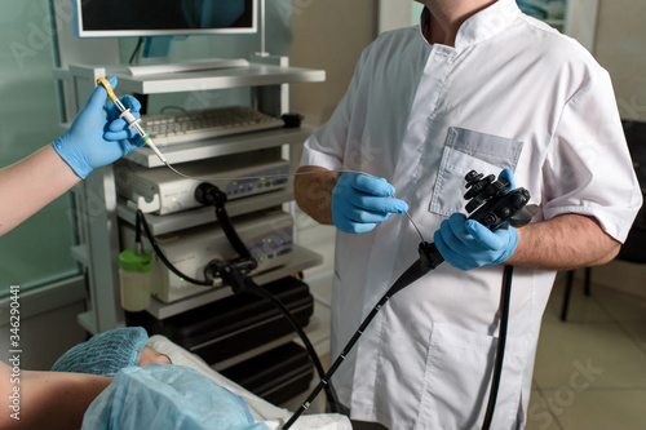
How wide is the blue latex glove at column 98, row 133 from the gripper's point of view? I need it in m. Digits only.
0.12

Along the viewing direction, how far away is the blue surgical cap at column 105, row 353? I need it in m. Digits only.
1.72

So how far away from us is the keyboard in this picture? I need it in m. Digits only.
2.23

